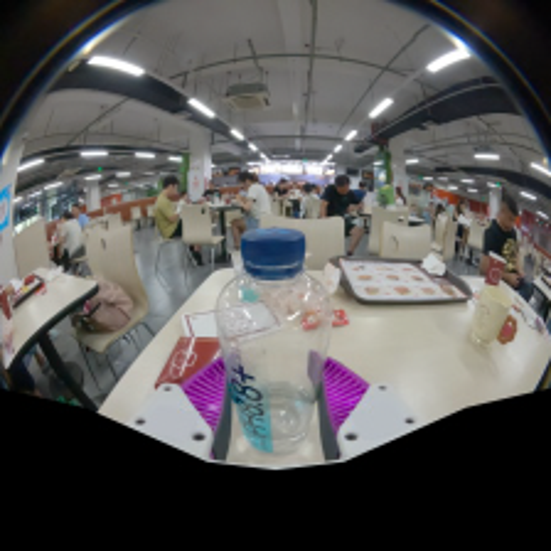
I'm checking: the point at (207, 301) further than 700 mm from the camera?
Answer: no
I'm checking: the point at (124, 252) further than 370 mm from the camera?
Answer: yes
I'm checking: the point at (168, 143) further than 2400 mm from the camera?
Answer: yes
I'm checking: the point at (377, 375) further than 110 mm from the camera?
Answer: yes
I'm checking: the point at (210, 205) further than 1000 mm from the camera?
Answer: yes
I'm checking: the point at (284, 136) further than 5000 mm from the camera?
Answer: yes
